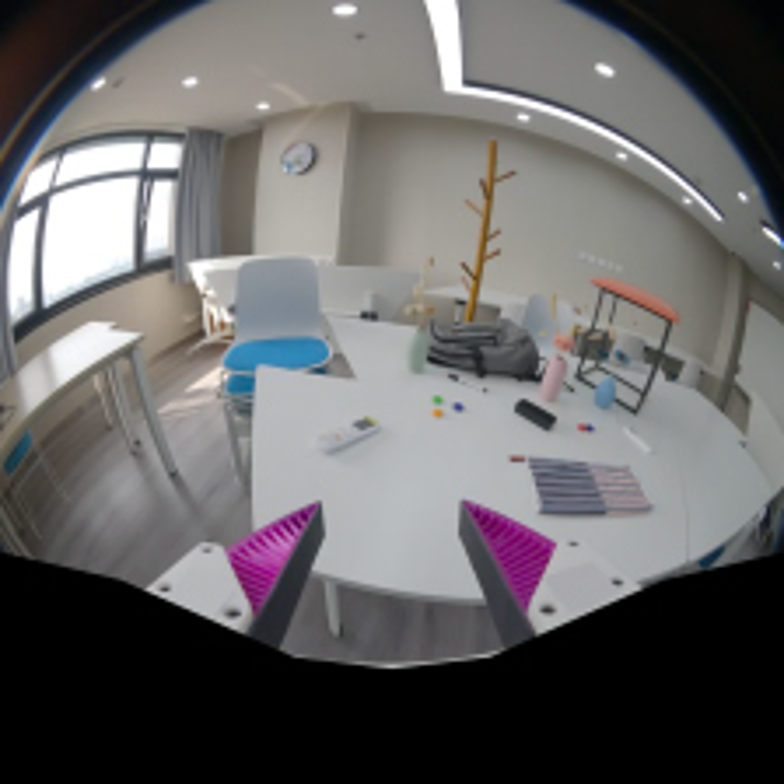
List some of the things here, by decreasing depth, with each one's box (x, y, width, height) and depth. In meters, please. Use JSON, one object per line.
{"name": "white chair", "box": [500, 301, 25, 25], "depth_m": 2.196}
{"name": "wall clock", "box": [280, 144, 35, 31], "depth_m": 2.117}
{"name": "white chair", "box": [522, 294, 34, 52], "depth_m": 1.859}
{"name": "white chair", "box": [220, 259, 112, 231], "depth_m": 1.346}
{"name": "black metal stand", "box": [574, 287, 98, 126], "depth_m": 1.216}
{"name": "wooden coat rack", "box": [462, 140, 52, 182], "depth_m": 1.206}
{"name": "gray backpack", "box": [427, 318, 112, 64], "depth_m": 1.060}
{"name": "green bottle", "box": [410, 326, 20, 48], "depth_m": 0.984}
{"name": "blue egg-shaped object", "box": [595, 374, 21, 36], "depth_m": 0.932}
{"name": "pink bottle", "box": [539, 354, 28, 48], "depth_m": 0.925}
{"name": "white chair", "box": [556, 298, 25, 38], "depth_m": 0.890}
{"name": "black case", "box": [514, 399, 42, 31], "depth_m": 0.843}
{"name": "white remote control", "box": [315, 416, 67, 36], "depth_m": 0.701}
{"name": "striped cloth", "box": [528, 458, 123, 56], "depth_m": 0.581}

